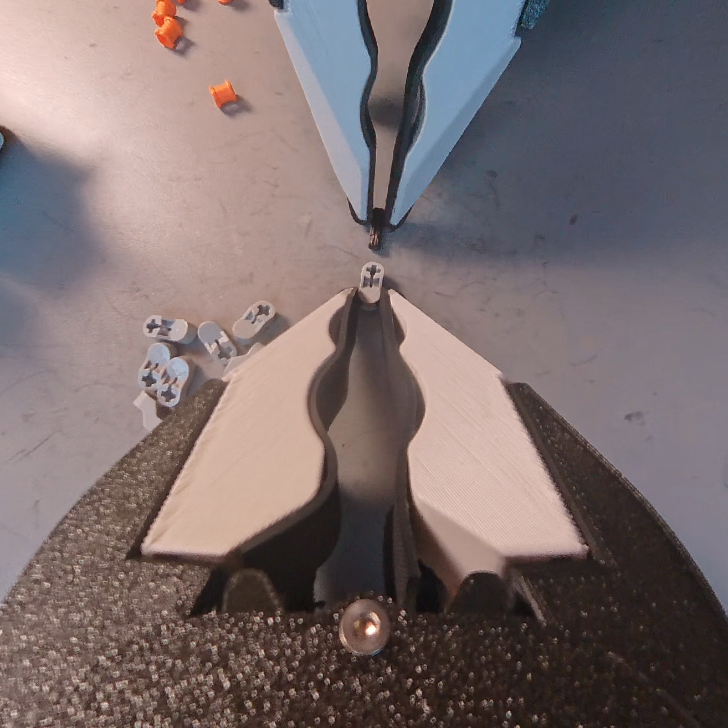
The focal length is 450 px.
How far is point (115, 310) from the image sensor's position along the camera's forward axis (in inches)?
6.03

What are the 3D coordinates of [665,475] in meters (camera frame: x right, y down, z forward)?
(0.097, 0.036, 0.144)

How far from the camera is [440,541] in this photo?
0.070 metres

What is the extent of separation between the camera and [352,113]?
12.4cm

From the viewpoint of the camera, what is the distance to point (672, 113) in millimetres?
169

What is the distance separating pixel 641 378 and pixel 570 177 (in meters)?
0.078

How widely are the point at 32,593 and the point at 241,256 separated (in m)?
0.118

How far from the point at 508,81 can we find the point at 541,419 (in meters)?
0.151

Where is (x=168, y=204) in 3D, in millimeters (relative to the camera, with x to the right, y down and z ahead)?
(-71, -58, 161)

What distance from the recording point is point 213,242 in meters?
0.158

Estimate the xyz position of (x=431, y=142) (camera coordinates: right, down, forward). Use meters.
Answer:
(0.020, -0.066, 0.129)

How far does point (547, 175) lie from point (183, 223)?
136 mm

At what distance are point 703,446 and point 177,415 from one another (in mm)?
159

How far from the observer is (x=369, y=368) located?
0.151 m

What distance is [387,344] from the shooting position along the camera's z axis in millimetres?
134

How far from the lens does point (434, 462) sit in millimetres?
79

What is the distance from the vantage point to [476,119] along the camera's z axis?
0.168m
